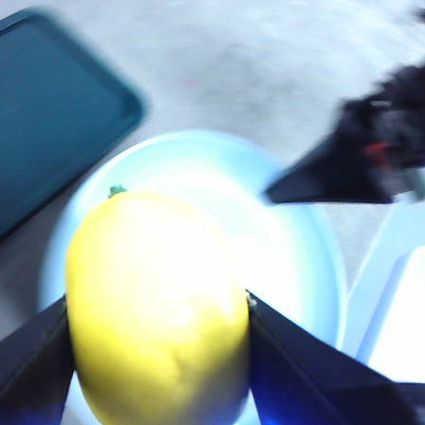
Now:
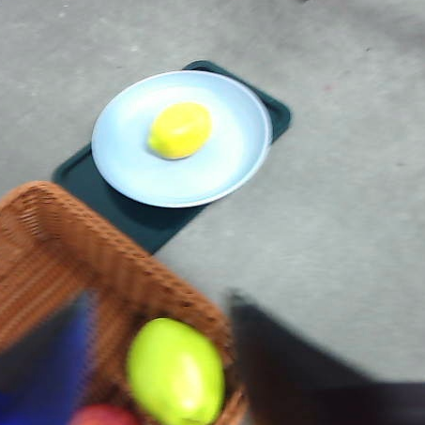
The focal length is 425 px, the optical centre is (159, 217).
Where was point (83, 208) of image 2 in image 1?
out of view
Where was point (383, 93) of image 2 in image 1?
[238, 99]
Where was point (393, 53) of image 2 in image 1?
[249, 55]
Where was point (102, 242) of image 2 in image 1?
out of view
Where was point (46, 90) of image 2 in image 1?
out of view
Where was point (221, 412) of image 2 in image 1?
out of view
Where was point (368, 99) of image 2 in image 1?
[223, 104]
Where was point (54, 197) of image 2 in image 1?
out of view
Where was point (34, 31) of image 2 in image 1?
out of view
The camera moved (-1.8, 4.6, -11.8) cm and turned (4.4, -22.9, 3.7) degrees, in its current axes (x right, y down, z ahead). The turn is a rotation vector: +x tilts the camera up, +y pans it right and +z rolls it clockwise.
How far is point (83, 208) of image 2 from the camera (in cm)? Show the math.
In image 1: out of view, so can't triangulate
Depth ≈ 41.0 cm
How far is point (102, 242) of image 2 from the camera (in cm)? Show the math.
In image 1: out of view, so can't triangulate
Depth ≈ 39.6 cm
